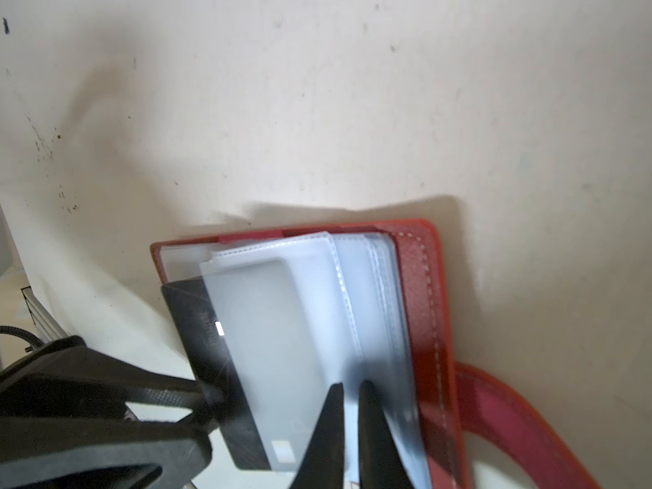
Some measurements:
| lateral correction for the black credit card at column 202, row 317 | Left. |
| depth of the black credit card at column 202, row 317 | 11.9 cm. |
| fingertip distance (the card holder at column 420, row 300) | 4.5 cm. |
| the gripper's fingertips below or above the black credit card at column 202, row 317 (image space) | Below. |
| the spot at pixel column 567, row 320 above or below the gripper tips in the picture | Above. |
